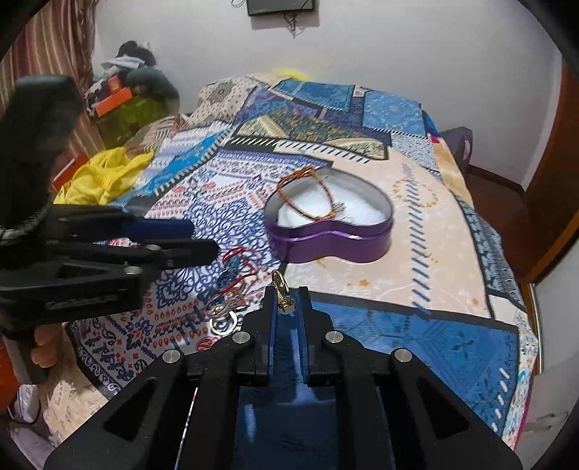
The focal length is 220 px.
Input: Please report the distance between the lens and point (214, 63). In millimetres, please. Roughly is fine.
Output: Around 1140 millimeters.
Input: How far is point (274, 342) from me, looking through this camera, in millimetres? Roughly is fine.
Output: Around 80 millimeters.
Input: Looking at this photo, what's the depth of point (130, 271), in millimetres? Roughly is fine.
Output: Estimated at 79 millimeters.
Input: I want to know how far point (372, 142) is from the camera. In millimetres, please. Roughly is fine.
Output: I'd estimate 308 millimeters.
